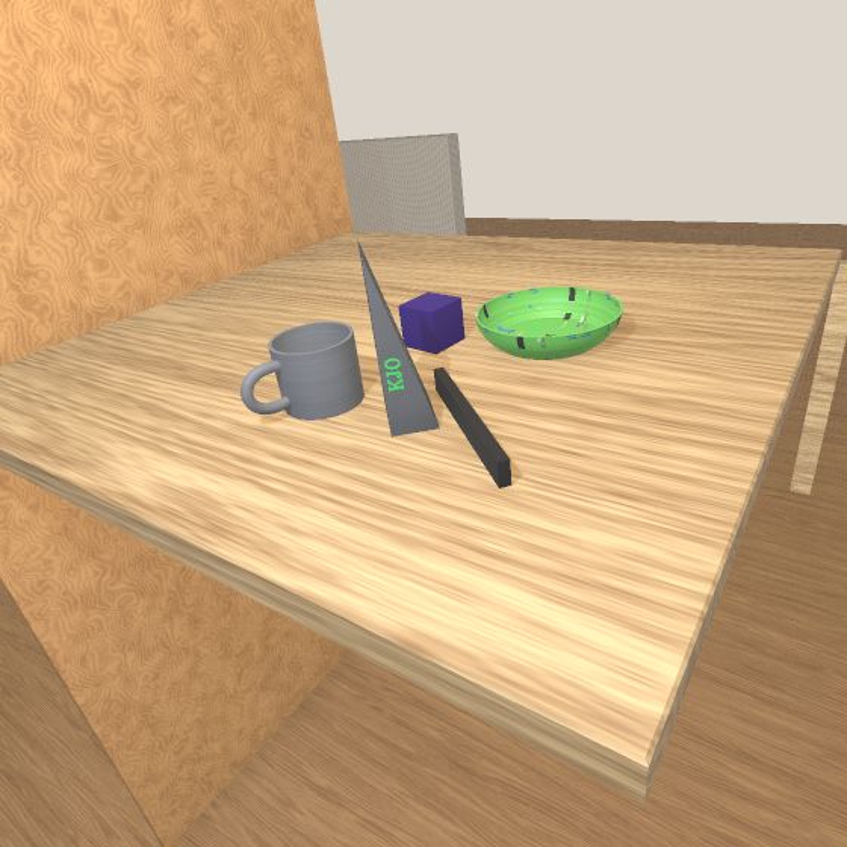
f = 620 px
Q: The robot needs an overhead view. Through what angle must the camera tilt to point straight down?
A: Approx. 61 deg
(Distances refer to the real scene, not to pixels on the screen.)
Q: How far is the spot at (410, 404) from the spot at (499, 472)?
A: Approx. 10 cm
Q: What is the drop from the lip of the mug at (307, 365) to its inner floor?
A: Approx. 6 cm
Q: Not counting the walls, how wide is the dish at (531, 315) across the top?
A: Approx. 14 cm
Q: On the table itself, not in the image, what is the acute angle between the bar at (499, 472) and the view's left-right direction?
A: Approx. 76 deg
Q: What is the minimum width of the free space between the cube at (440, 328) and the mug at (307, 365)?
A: Approx. 9 cm
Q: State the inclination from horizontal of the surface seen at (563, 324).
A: Approx. 1 deg
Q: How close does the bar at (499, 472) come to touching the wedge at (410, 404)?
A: Approx. 1 cm
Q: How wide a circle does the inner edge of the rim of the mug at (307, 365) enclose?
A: Approx. 7 cm
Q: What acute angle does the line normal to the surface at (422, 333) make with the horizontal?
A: Approx. 0 deg
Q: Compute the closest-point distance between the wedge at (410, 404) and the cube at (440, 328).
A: Approx. 9 cm
